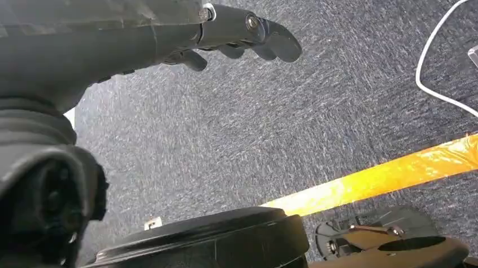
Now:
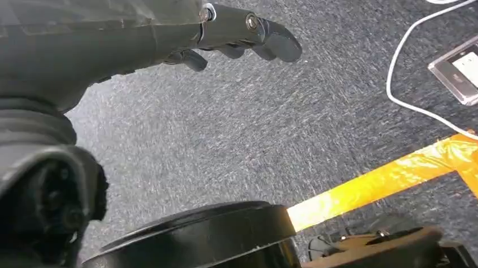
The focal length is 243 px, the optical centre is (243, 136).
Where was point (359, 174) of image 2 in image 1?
[375, 164]
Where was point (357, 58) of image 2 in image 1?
[386, 40]
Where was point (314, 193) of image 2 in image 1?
[327, 179]
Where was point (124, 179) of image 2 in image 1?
[138, 150]
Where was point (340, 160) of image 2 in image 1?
[357, 148]
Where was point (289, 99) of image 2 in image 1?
[308, 80]
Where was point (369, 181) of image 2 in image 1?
[385, 171]
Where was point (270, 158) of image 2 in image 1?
[283, 140]
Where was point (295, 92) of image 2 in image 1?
[315, 73]
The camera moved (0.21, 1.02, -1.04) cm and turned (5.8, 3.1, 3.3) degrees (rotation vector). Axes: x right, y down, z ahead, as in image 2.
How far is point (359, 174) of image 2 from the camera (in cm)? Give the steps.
Same point in image 1: (375, 164)
Lens distortion: small
With the camera's turn undone = (375, 164) rotated by (-5.8, -3.1, -3.3) degrees = (362, 181)
Disparity in y = 181 - 174 = 7 px, too small to triangulate
Depth ≈ 45.1 cm
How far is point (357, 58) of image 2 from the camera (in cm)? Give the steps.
Same point in image 1: (386, 40)
Lens distortion: small
With the camera's turn undone = (386, 40) rotated by (-5.8, -3.1, -3.3) degrees = (360, 63)
Disparity in y = 63 - 58 = 5 px, too small to triangulate
Depth ≈ 50.0 cm
